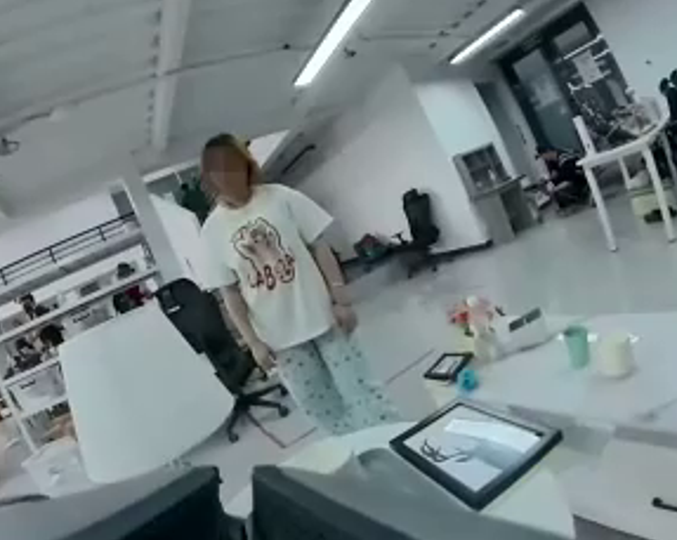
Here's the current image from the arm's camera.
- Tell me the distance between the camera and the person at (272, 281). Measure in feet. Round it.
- ~4 ft
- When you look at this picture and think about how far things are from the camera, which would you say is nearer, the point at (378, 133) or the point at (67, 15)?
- the point at (67, 15)
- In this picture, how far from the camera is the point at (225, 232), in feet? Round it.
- ~4 ft
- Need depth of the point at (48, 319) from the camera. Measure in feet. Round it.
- ~9 ft
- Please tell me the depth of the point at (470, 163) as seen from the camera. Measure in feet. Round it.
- ~16 ft
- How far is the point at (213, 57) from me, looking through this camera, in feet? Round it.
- ~9 ft
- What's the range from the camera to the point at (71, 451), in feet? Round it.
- ~7 ft
